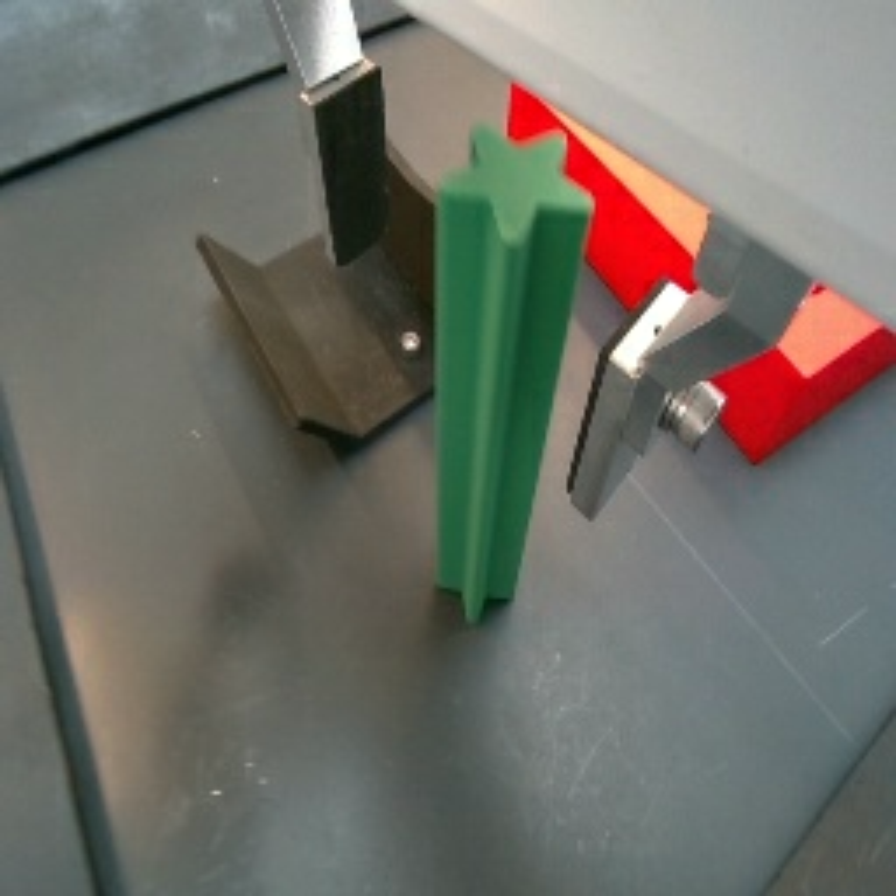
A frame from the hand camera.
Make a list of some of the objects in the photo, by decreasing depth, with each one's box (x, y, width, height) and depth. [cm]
- black metal bracket: [196, 150, 238, 291], 29.6 cm
- red block: [508, 84, 388, 378], 28.8 cm
- green star-shaped prism: [438, 130, 154, 490], 11.6 cm

